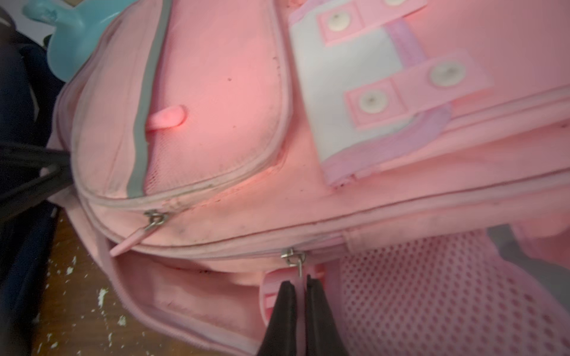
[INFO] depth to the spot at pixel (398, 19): 101mm
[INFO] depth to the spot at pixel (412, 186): 82mm
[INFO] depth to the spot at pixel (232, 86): 118mm
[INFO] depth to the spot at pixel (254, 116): 108mm
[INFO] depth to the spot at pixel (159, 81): 131mm
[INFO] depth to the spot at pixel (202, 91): 122mm
